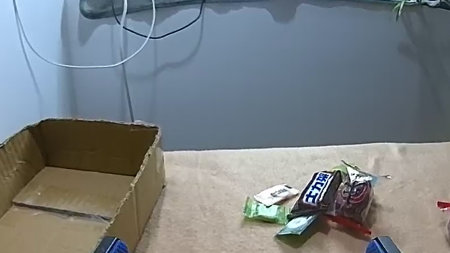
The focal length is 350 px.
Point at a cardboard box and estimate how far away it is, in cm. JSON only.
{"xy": [20, 224], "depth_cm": 28.6}
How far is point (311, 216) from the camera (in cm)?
31.3
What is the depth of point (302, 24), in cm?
77.1
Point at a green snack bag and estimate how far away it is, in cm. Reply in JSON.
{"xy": [255, 210], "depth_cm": 32.9}
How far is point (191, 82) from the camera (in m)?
0.80
